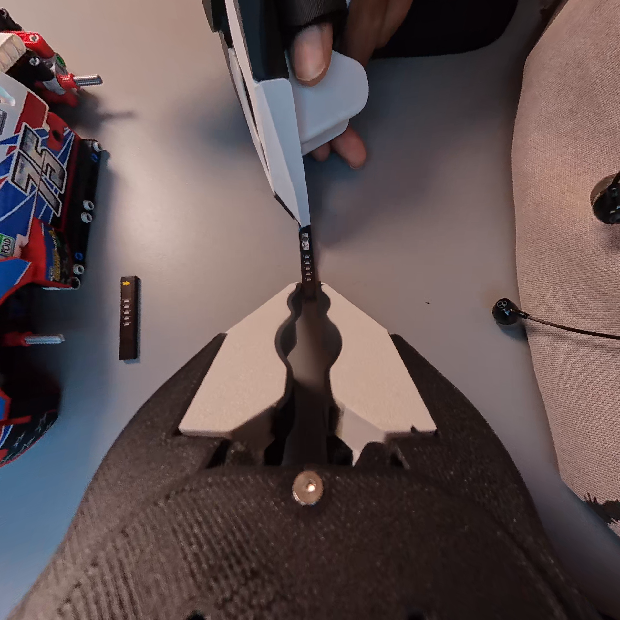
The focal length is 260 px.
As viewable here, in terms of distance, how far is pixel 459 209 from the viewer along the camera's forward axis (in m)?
0.168

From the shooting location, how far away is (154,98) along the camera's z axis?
0.175 meters

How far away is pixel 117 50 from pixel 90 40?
2.1 centimetres

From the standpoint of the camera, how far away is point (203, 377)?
0.078m

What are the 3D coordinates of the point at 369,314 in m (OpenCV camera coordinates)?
(0.035, 0.003, 0.155)

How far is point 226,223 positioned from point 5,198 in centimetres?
9.9

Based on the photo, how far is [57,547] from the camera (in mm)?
128

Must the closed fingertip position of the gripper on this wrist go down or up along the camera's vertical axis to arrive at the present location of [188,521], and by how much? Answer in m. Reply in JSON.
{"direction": "down", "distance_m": 0.051}

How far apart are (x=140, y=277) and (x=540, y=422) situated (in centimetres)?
24.4

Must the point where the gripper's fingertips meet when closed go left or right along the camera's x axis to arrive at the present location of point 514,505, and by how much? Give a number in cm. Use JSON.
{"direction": "right", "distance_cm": 4.0}

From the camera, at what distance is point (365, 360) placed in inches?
3.33

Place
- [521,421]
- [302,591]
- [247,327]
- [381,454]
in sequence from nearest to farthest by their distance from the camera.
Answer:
[302,591] → [381,454] → [247,327] → [521,421]

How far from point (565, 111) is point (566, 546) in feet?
0.742

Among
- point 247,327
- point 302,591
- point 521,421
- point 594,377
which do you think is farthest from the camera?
point 521,421

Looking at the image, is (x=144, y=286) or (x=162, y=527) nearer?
(x=162, y=527)

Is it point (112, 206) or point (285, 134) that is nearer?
point (285, 134)

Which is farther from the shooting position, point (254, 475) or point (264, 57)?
point (264, 57)

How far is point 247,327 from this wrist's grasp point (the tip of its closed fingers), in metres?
0.063

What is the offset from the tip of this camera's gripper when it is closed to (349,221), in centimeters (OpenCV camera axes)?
(2.5, -4.1, 1.2)

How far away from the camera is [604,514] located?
0.114m

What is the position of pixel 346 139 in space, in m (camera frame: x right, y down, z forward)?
(0.023, -0.106, 0.161)

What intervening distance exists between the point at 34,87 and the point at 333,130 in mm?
180

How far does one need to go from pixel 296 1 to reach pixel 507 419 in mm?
218

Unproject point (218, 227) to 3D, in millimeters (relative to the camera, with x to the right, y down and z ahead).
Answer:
(-56, -51, 161)

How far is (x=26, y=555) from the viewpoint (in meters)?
0.127

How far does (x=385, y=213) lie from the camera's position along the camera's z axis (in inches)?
6.54

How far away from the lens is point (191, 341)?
148mm
